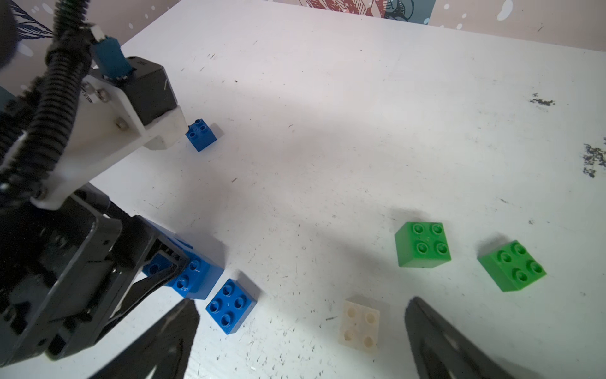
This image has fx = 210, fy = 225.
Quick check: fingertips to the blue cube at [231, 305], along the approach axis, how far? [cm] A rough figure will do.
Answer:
approx. 7 centimeters
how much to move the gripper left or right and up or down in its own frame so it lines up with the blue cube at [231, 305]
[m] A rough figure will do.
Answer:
0.07 meters left and 0.09 meters down
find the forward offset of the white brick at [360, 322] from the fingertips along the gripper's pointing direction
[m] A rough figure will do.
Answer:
approx. 0.05 meters
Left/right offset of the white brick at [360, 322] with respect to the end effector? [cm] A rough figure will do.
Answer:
5 centimeters right
